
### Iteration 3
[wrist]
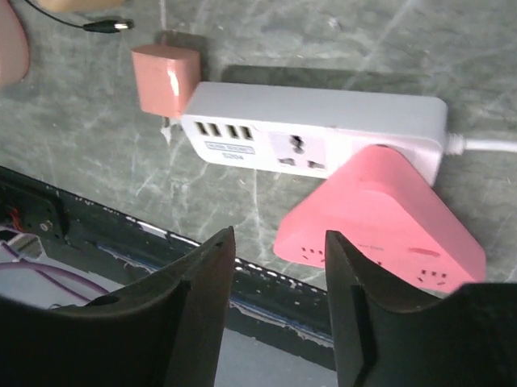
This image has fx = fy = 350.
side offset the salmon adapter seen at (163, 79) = 8.1 cm to the left.
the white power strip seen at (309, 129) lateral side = Right.
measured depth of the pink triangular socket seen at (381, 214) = 19.3 cm.

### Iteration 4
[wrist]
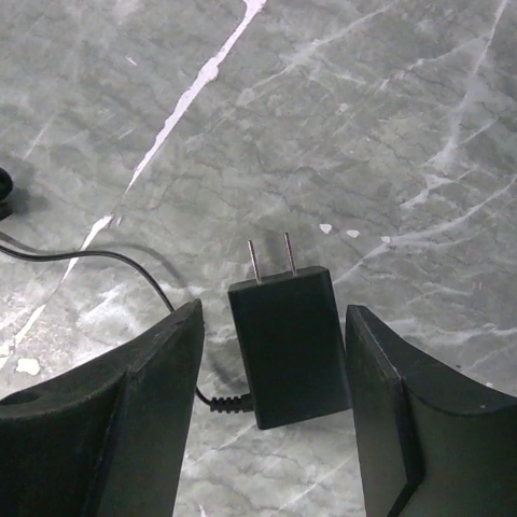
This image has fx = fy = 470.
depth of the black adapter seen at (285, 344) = 14.5 cm.
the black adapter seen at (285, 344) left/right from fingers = 0.3 cm to the right.
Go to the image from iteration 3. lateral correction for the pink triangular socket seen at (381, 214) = Right.
